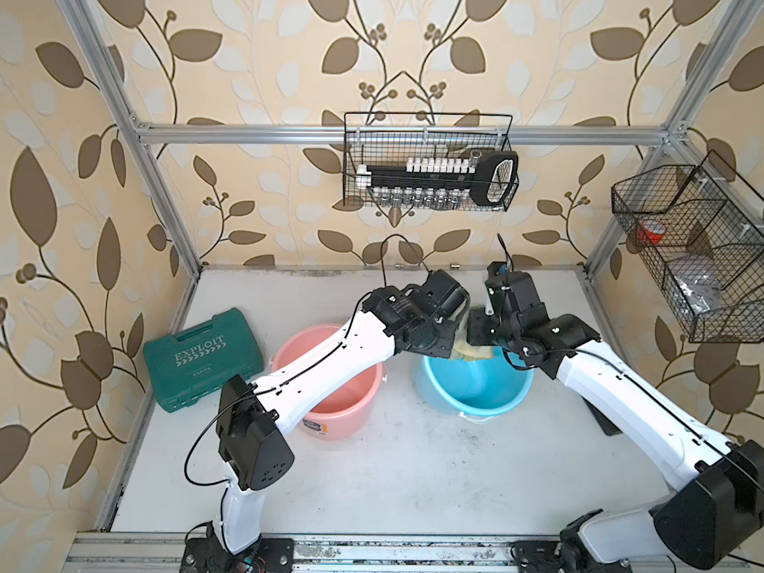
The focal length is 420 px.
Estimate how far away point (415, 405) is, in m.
0.95
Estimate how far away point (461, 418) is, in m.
0.74
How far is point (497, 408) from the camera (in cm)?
74.4
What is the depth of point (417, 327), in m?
0.54
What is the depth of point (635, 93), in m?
0.88
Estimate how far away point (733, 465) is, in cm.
41.5
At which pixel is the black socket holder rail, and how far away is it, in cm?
(444, 182), 87.1 cm
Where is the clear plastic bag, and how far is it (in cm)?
(702, 289), 73.8 cm
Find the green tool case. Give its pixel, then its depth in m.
(185, 366), 0.962 m
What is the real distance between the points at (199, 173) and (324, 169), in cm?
31.0
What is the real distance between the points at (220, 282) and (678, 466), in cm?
111.8
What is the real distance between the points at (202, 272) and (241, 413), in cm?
83.2
